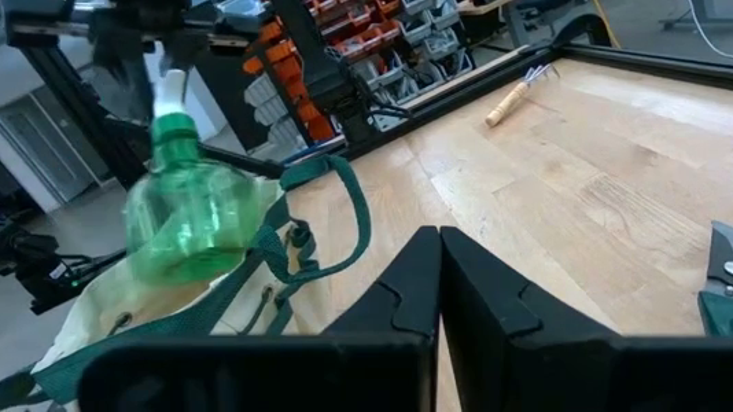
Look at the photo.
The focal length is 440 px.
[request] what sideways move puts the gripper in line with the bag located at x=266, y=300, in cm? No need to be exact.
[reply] It comes to 8 cm left.
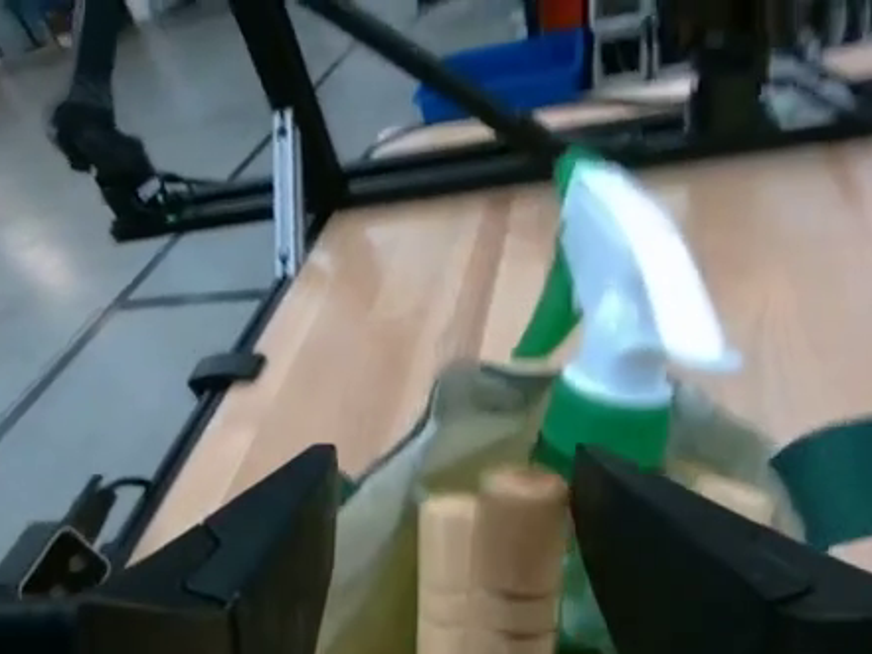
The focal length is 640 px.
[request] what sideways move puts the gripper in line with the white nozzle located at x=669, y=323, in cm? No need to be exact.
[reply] It comes to 5 cm right.
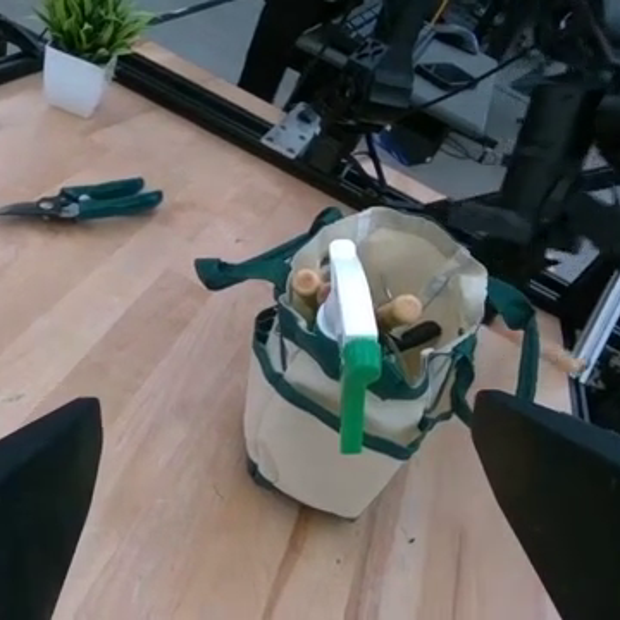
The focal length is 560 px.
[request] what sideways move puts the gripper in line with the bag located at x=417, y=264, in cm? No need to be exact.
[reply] It comes to 13 cm right.
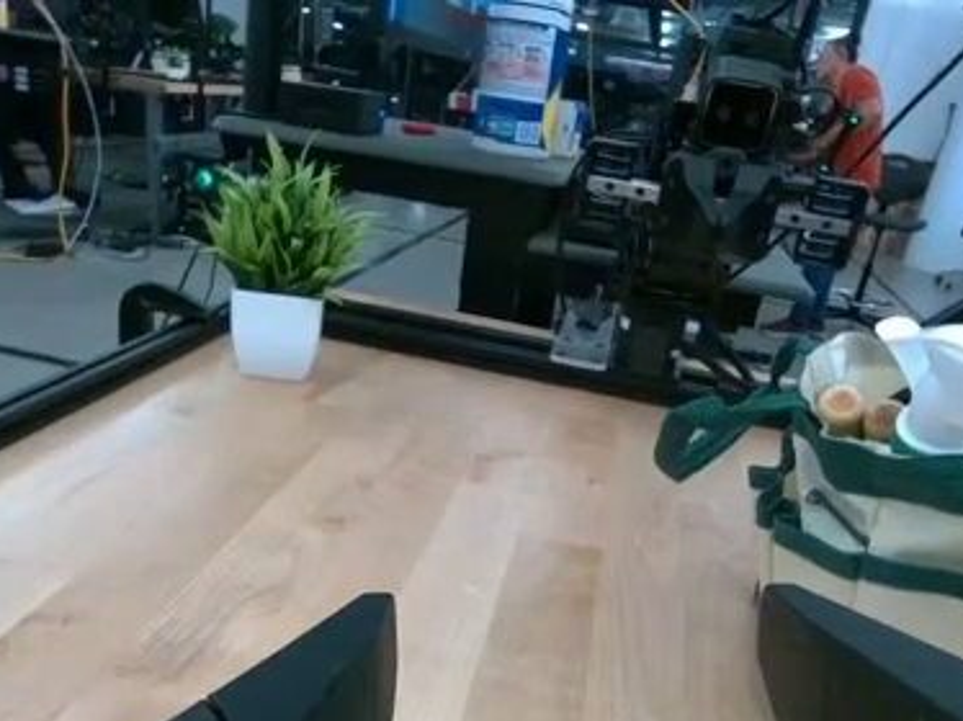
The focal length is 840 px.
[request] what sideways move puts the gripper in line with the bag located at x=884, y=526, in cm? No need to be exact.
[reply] It comes to 12 cm right.
